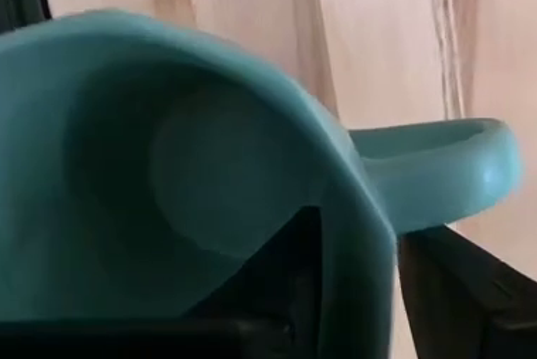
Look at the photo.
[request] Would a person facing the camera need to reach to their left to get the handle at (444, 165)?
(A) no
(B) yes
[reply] (B)
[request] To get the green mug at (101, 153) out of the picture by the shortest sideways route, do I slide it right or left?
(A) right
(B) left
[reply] (B)
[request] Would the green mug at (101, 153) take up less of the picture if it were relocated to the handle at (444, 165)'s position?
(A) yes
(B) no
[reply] (B)
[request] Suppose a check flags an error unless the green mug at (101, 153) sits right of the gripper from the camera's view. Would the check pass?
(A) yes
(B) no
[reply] (B)
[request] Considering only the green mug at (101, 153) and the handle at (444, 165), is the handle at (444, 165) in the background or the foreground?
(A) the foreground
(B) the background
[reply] (A)
